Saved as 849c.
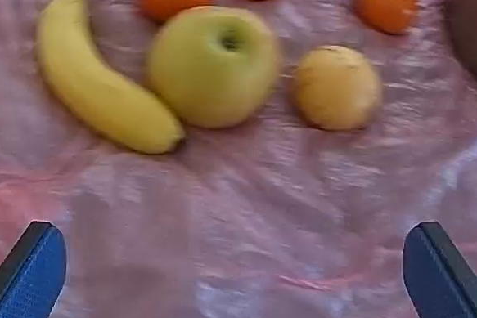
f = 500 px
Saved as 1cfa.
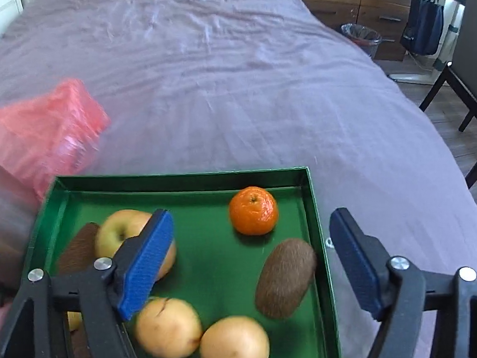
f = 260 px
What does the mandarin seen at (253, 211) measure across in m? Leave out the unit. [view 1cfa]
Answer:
0.045
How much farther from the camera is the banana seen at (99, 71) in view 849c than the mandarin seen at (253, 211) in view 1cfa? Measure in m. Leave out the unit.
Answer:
0.049
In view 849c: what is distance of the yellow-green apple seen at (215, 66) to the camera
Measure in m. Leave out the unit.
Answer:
0.255
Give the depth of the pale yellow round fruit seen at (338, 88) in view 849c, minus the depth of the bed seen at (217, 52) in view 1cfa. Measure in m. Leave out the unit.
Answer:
-0.192
